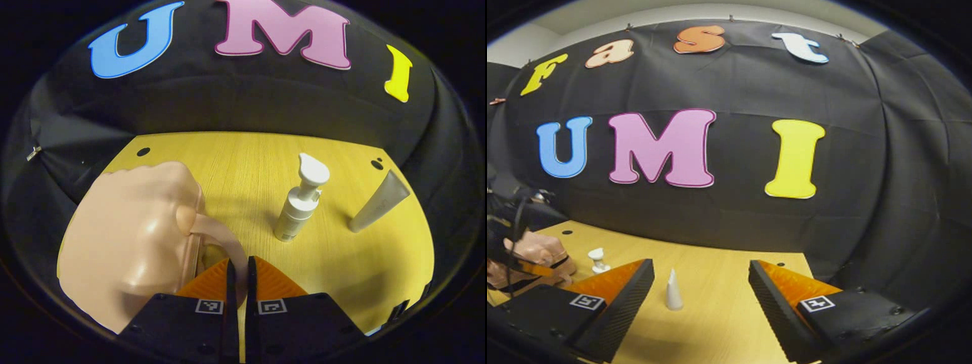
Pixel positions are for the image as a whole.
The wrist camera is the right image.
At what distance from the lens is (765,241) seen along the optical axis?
0.636 metres

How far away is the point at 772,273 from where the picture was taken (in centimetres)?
12.0

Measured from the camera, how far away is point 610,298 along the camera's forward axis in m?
0.066

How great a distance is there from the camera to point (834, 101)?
49.9 centimetres

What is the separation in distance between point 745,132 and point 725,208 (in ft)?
0.906

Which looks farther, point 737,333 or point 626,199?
point 626,199

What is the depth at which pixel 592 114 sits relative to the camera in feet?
1.710

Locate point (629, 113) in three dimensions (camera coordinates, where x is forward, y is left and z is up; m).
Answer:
(0.524, 0.318, 0.270)

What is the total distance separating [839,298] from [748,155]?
512 millimetres

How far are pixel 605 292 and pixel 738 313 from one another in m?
0.395

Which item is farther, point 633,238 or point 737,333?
point 633,238

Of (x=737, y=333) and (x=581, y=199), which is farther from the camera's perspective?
(x=581, y=199)

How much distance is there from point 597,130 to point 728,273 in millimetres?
718

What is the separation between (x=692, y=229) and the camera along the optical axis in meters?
0.626

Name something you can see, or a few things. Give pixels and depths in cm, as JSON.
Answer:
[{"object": "pump bottle", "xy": [597, 261], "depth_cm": 29.6}, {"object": "tube", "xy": [673, 290], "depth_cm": 32.3}]

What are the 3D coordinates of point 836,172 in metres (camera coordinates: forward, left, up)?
(0.557, -0.362, 0.044)

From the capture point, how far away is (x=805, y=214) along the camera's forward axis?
0.597 meters

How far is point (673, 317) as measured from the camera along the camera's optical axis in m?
0.297
